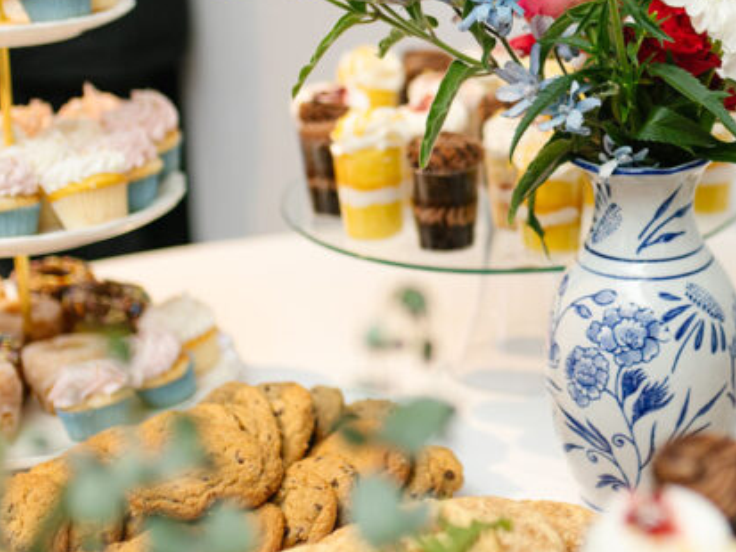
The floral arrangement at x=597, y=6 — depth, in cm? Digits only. 104.3
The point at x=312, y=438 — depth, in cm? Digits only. 113.0
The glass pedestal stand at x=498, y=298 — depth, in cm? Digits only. 136.0
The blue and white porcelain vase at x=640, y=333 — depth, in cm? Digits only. 107.6
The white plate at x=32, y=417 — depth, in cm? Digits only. 121.6
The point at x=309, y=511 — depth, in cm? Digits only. 106.0
